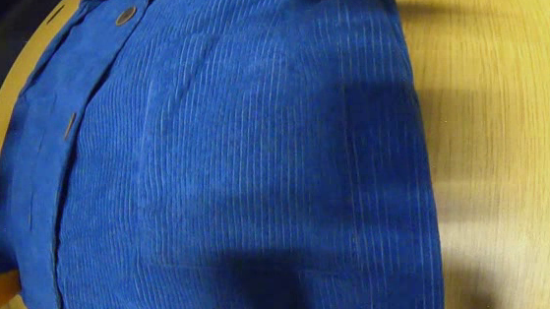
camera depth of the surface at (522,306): 9 cm
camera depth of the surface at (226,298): 13 cm
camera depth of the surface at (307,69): 14 cm
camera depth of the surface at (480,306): 10 cm
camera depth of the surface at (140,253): 15 cm
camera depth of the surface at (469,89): 12 cm
